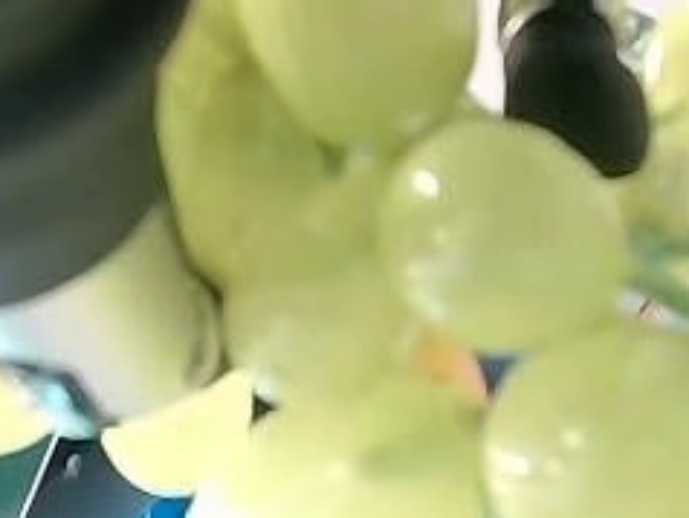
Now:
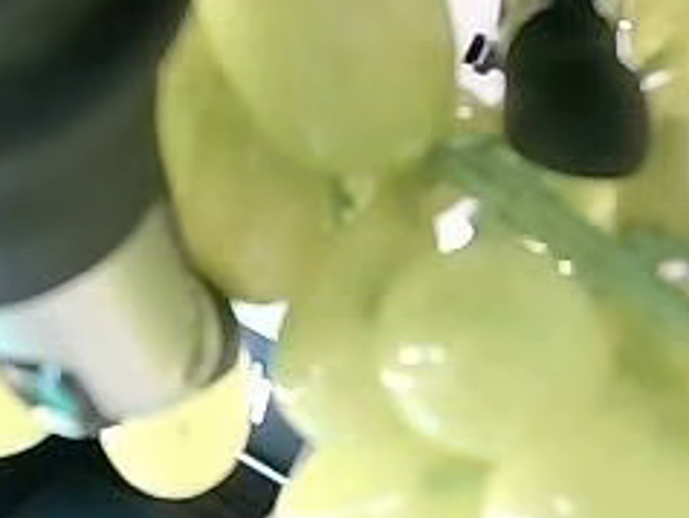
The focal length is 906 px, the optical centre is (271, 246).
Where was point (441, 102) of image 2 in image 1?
moved
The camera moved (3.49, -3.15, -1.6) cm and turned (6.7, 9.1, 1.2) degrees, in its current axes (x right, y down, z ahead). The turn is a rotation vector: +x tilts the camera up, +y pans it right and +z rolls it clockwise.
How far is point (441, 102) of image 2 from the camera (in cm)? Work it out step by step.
In image 1: it moved, so can't triangulate
Depth by eye: about 8.8 cm
